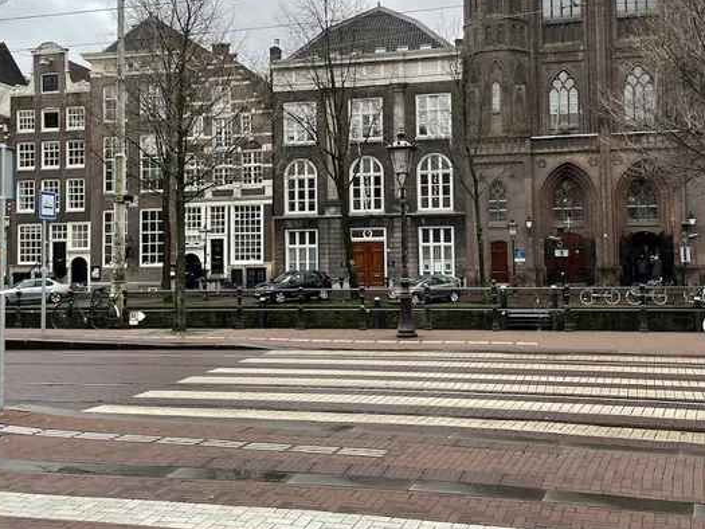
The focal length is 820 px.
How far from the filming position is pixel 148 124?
23480 millimetres

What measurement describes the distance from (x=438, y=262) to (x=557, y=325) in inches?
1045

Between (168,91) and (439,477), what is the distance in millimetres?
17072

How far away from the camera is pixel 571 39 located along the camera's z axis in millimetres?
46791

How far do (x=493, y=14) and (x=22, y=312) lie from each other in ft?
103

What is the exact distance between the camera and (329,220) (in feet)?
159

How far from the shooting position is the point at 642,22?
43.0m

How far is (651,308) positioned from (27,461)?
54.6 feet

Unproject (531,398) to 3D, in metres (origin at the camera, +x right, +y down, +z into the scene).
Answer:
(2.39, 1.78, 11.19)

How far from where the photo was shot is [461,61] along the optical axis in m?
38.8

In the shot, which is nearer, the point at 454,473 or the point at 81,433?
the point at 454,473

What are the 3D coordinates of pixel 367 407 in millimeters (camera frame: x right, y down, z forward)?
(184, 1820, 10627)

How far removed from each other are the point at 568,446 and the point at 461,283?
32415mm

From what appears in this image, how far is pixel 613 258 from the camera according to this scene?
45388 mm

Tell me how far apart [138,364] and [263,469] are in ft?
28.9

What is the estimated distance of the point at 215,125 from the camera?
1297 inches

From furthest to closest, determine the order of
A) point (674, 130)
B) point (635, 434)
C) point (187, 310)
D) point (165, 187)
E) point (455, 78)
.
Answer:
1. point (455, 78)
2. point (165, 187)
3. point (187, 310)
4. point (674, 130)
5. point (635, 434)

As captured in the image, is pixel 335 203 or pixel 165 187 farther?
pixel 335 203

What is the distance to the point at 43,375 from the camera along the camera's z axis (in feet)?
47.0

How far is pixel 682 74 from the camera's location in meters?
19.2

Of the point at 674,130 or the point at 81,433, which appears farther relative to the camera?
the point at 674,130

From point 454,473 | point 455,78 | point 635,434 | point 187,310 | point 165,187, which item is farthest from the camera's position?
point 455,78

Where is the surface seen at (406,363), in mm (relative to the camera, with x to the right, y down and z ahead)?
(962, 1768, 14958)
